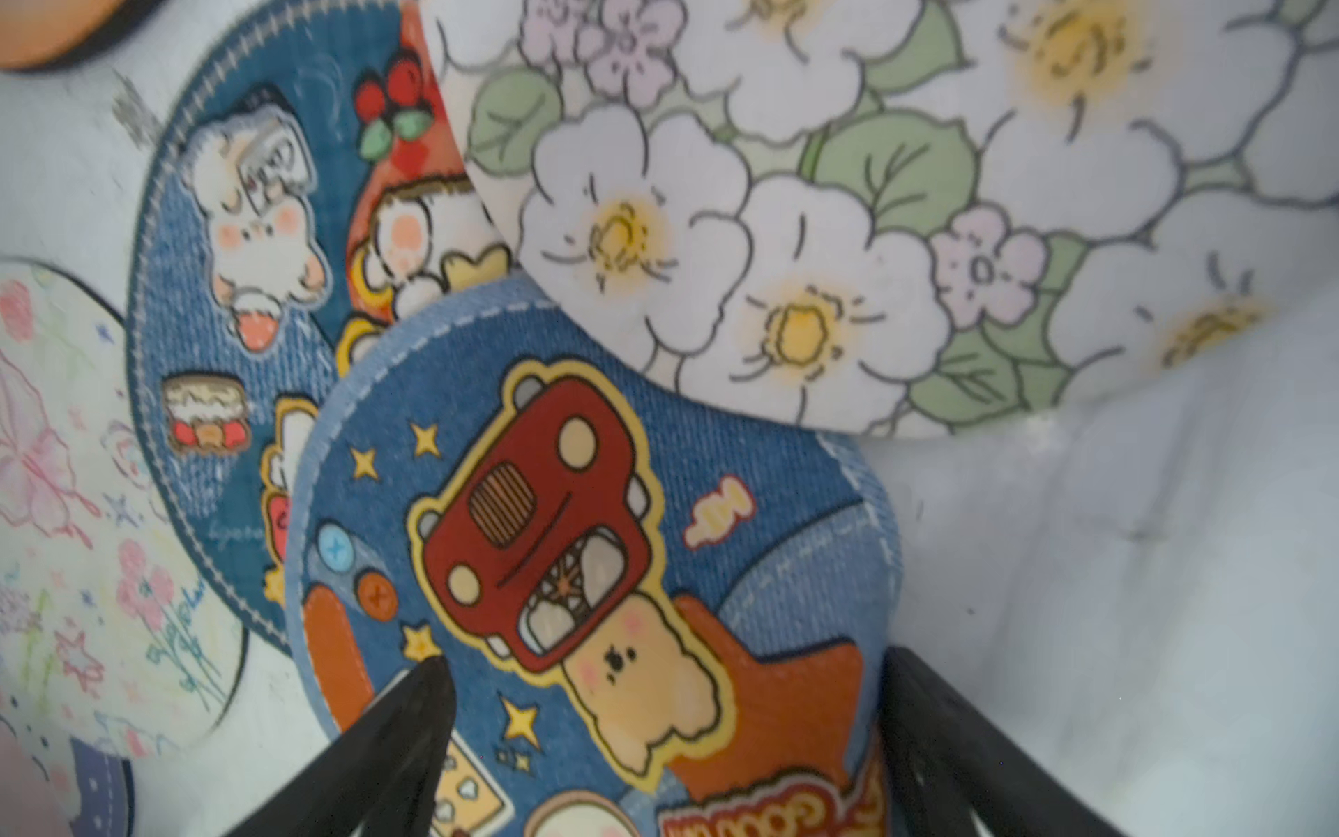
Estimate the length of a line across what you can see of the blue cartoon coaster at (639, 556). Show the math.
Real size ≈ 14.2 cm
Opposite edges: (289, 557), (899, 557)
Size in the image = 899 − 289 = 610 px
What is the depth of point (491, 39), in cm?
9.9
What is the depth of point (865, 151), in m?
0.08
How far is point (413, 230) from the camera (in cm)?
11.3
